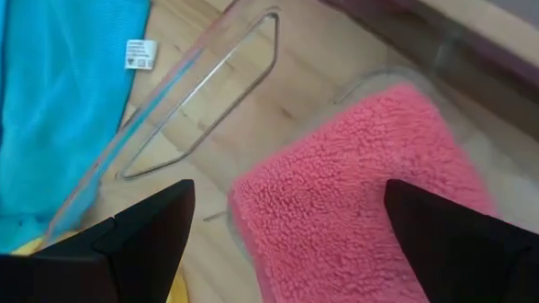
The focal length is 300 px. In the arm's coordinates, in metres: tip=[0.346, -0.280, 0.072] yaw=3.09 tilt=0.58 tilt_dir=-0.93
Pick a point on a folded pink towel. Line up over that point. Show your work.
Folded pink towel: pixel (361, 203)
Going straight down, the gripper lands at: (310, 185)
Error right in the image ≈ 0.021 m
Error up in the image ≈ -0.007 m
Image right, in the arm's axes = (cos(yaw), sin(yaw)) = (cos(3.09), sin(3.09)) = (-0.999, 0.052)
Image up, in the arm's axes = (-sin(yaw), cos(yaw)) = (-0.052, -0.999)
Move = error right * image right + error up * image up = 0.021 * (-0.999, 0.052) + (-0.007) * (-0.052, -0.999) = (-0.021, 0.008) m
Goal = tip + move = (0.346, -0.280) + (-0.021, 0.008) = (0.325, -0.272) m
Distance to move = sqrt((-0.021)^2 + 0.008^2) = 0.022 m
Already lined up (within 0.02 m)? 0.022 >= 0.02, so no
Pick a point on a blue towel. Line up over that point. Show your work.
Blue towel: pixel (39, 93)
Going straight down, the gripper lands at: (310, 185)
Error right in the image ≈ -0.238 m
Error up in the image ≈ 0.067 m
Image right, in the arm's axes = (cos(yaw), sin(yaw)) = (cos(3.09), sin(3.09)) = (-0.999, 0.052)
Image up, in the arm's axes = (-sin(yaw), cos(yaw)) = (-0.052, -0.999)
Move = error right * image right + error up * image up = -0.238 * (-0.999, 0.052) + 0.067 * (-0.052, -0.999) = (0.234, -0.079) m
Goal = tip + move = (0.346, -0.280) + (0.234, -0.079) = (0.580, -0.359) m
Distance to move = sqrt(0.234^2 + (-0.079)^2) = 0.247 m
Already lined up (within 0.02 m)? 0.247 >= 0.02, so no
